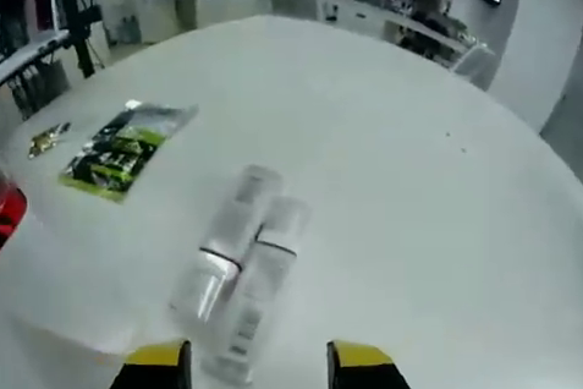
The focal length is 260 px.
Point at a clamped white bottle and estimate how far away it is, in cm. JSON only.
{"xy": [242, 334], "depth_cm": 12.7}
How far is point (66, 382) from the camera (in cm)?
12.1
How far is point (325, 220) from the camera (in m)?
0.20
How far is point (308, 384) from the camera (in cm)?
13.5
